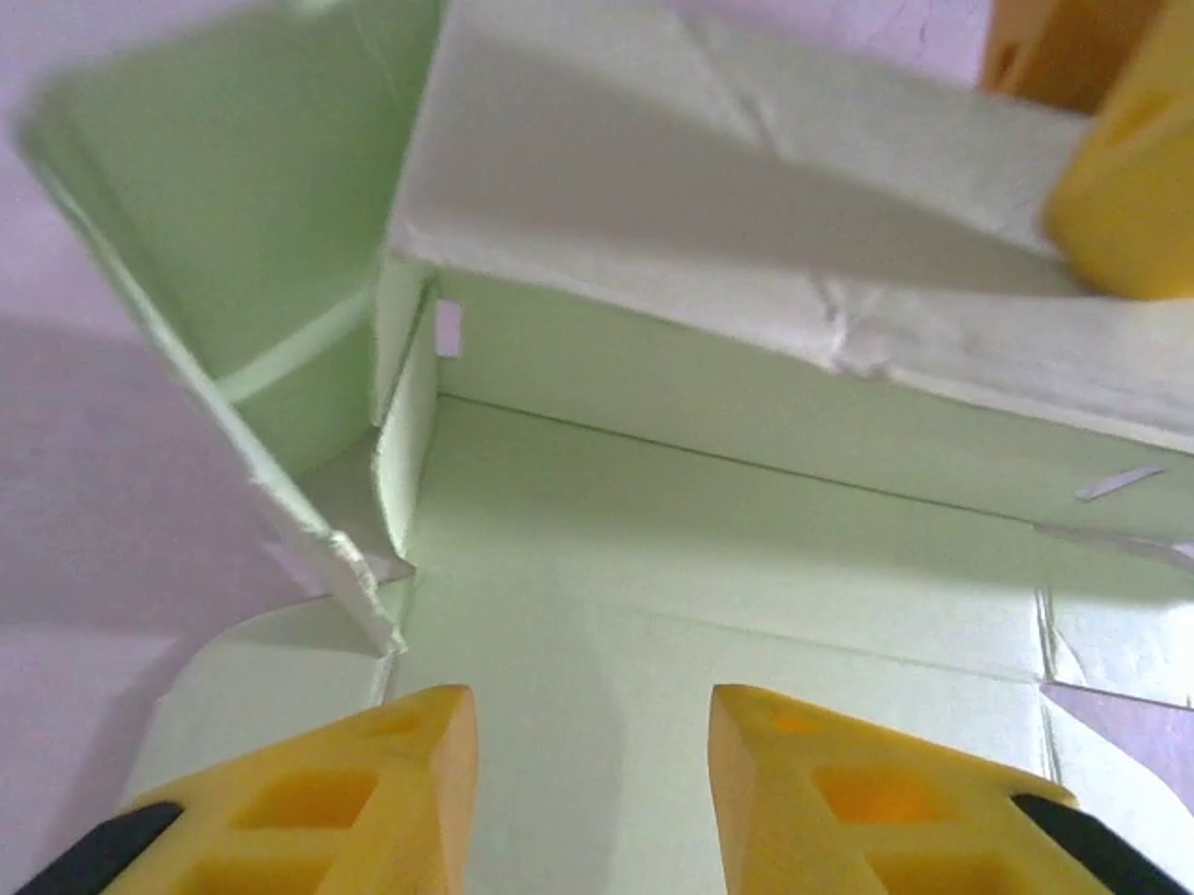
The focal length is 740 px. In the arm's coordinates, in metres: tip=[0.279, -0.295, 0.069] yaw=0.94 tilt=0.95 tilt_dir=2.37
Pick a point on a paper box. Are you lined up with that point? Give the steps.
Paper box: at (599, 485)
Where the gripper would land if it went straight down: (540, 760)
Error right in the picture ≈ 0.012 m
Error up in the picture ≈ 0.055 m
Picture right, in the arm's axes = (cos(yaw), sin(yaw)) = (cos(0.94), sin(0.94)) = (0.590, 0.808)
Picture up, in the arm's axes = (-sin(yaw), cos(yaw)) = (-0.808, 0.590)
Move = error right · picture right + error up · picture up = 0.012 · (0.590, 0.808) + 0.055 · (-0.808, 0.590) = (-0.037, 0.042) m
Goal = tip + move = (0.279, -0.295) + (-0.037, 0.042) = (0.242, -0.253) m
Distance to move = √((-0.037)² + 0.042²) = 0.056 m
Lined up (within 0.02 m)? 0.056 ≥ 0.02, so no
